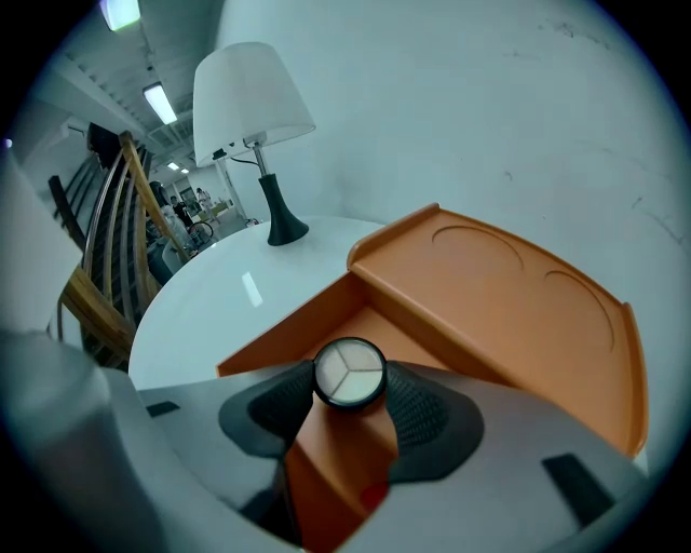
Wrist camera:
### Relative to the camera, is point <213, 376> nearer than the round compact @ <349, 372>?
no

